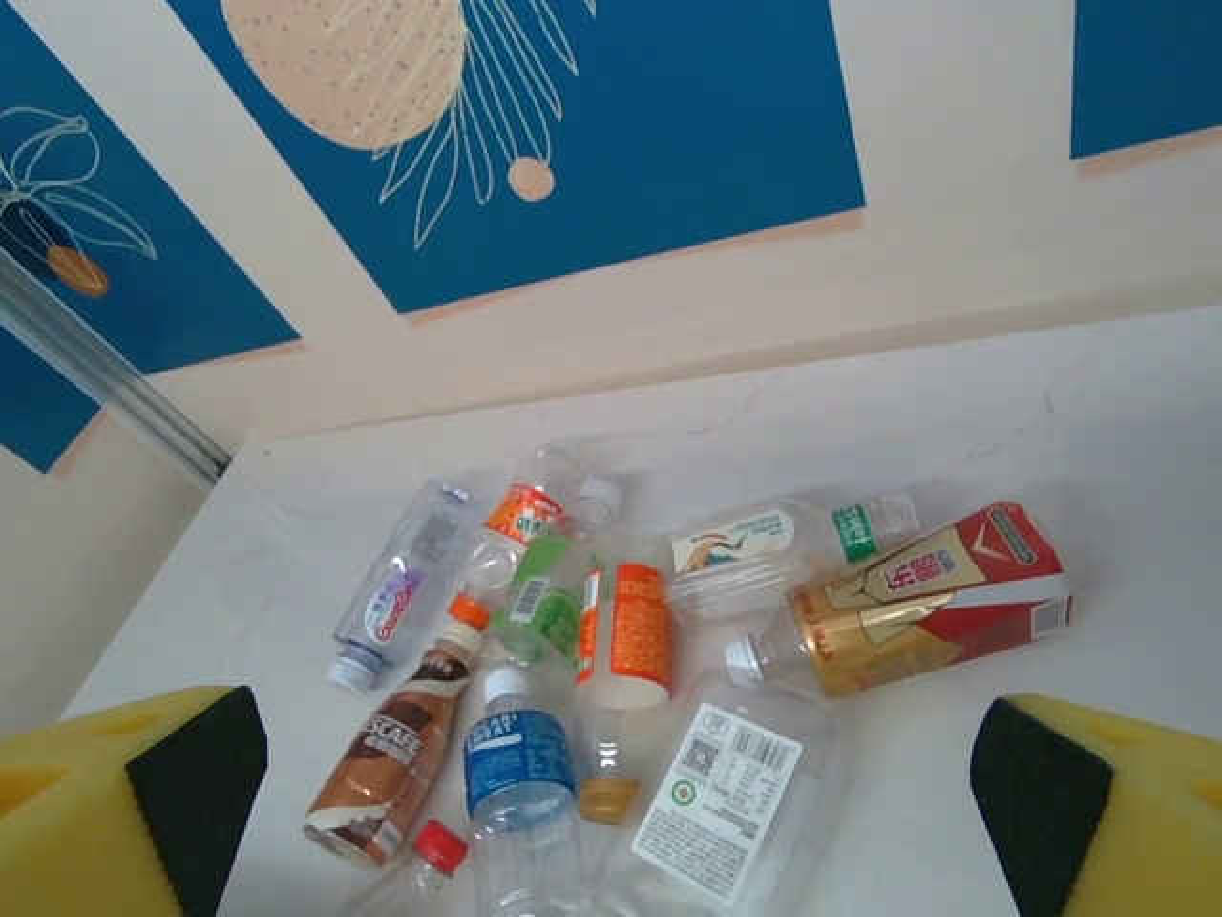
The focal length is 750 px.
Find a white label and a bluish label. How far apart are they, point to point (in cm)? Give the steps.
White label: at (711, 812), depth: about 37.3 cm
Bluish label: at (520, 746), depth: about 42.9 cm
Difference in the image plane: about 10.3 cm
Depth difference = 42.9 - 37.3 = 5.6 cm
Distance = sqrt(difference in the image plane^2 + depth difference^2) = sqrt(10.3^2 + 5.6^2) = 11.7 cm
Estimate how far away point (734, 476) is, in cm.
57.7
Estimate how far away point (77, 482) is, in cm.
80.8
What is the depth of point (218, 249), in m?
0.68
